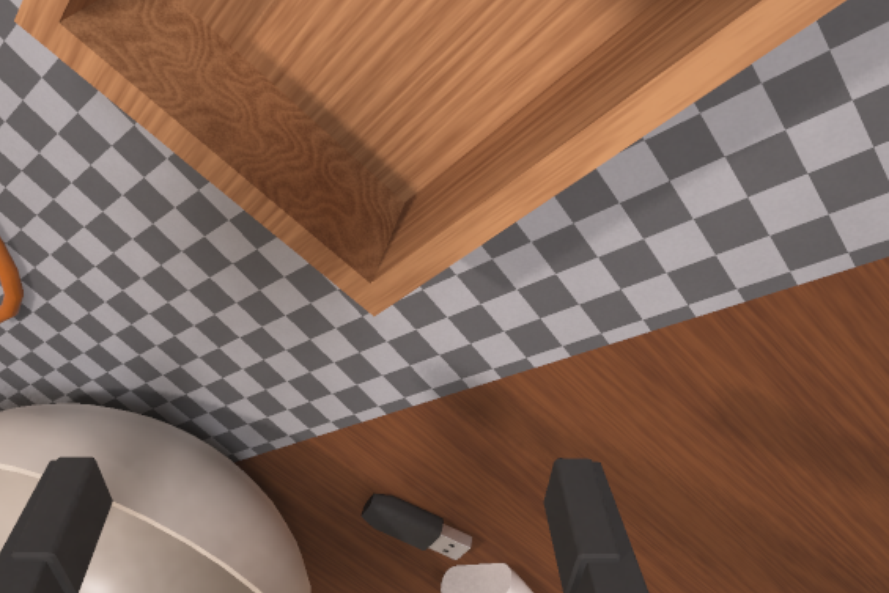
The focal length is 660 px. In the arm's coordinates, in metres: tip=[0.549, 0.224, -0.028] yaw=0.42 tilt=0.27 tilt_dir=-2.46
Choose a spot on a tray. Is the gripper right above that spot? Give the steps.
Tray: pixel (425, 43)
Spot straight below the gripper: (402, 276)
Gap right in the picture ≈ 0.004 m
Gap up in the picture ≈ 0.060 m
Picture right, in the arm's axes = (cos(yaw), sin(yaw)) = (cos(0.42), sin(0.42)) = (0.913, 0.408)
Picture up, in the arm's axes = (-sin(yaw), cos(yaw)) = (-0.408, 0.913)
Move = gap right · picture right + gap up · picture up = 0.004 · (0.913, 0.408) + 0.060 · (-0.408, 0.913) = (-0.021, 0.056) m
Goal = tip + move = (0.549, 0.224) + (-0.021, 0.056) = (0.528, 0.280) m
Distance to move = √((-0.021)² + 0.056²) = 0.060 m
Lined up (within 0.02 m)? 0.060 ≥ 0.02, so no
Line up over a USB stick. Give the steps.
USB stick: pixel (414, 526)
Spot straight below the gripper: (402, 276)
Gap right in the picture ≈ 0.009 m
Gap up in the picture ≈ -0.105 m
Picture right, in the arm's axes = (cos(yaw), sin(yaw)) = (cos(0.42), sin(0.42)) = (0.913, 0.408)
Picture up, in the arm's axes = (-sin(yaw), cos(yaw)) = (-0.408, 0.913)
Move = gap right · picture right + gap up · picture up = 0.009 · (0.913, 0.408) + (-0.105) · (-0.408, 0.913) = (0.051, -0.092) m
Goal = tip + move = (0.549, 0.224) + (0.051, -0.092) = (0.600, 0.132) m
Distance to move = √(0.051² + (-0.092)²) = 0.105 m
Already lined up (within 0.02 m)? 0.105 ≥ 0.02, so no
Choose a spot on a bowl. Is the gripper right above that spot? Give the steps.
Bowl: pixel (131, 556)
Spot straight below the gripper: (402, 276)
Gap right in the picture ≈ -0.113 m
Gap up in the picture ≈ -0.177 m
Picture right, in the arm's axes = (cos(yaw), sin(yaw)) = (cos(0.42), sin(0.42)) = (0.913, 0.408)
Picture up, in the arm's axes = (-sin(yaw), cos(yaw)) = (-0.408, 0.913)
Move = gap right · picture right + gap up · picture up = -0.113 · (0.913, 0.408) + (-0.177) · (-0.408, 0.913) = (-0.031, -0.208) m
Goal = tip + move = (0.549, 0.224) + (-0.031, -0.208) = (0.518, 0.016) m
Distance to move = √((-0.031)² + (-0.208)²) = 0.210 m
Lined up (within 0.02 m)? 0.210 ≥ 0.02, so no
